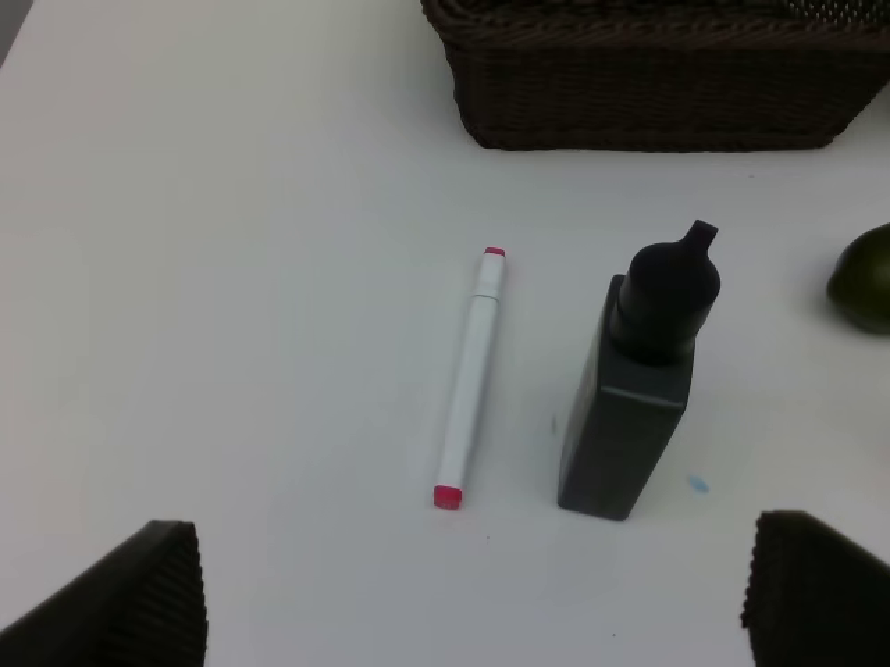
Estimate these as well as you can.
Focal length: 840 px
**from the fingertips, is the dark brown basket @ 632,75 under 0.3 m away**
No

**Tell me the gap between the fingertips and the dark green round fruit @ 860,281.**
38.4 cm

